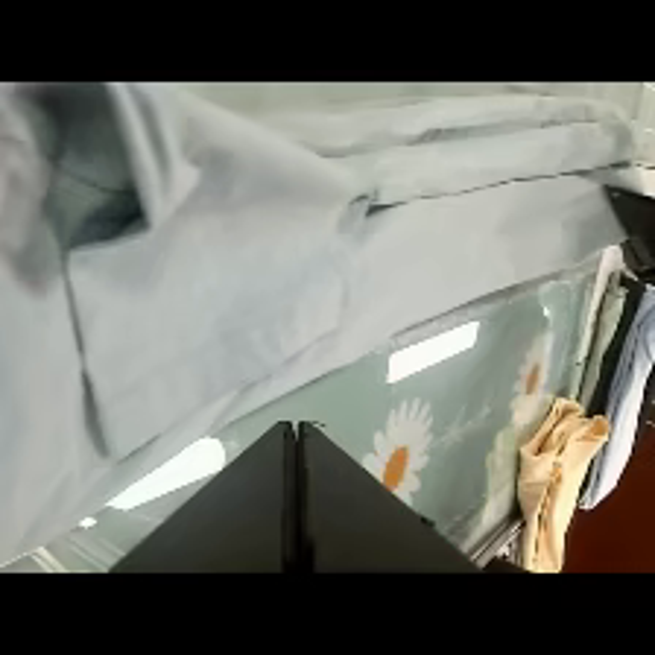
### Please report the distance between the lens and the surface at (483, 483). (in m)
about 0.742 metres

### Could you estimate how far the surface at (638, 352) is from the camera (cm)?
about 100.5 centimetres

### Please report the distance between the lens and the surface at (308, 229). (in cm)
about 32.0 centimetres

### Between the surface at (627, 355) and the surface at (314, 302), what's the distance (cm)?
about 82.3 centimetres

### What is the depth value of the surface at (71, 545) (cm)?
about 29.9 centimetres

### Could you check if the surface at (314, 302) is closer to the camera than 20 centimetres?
nope

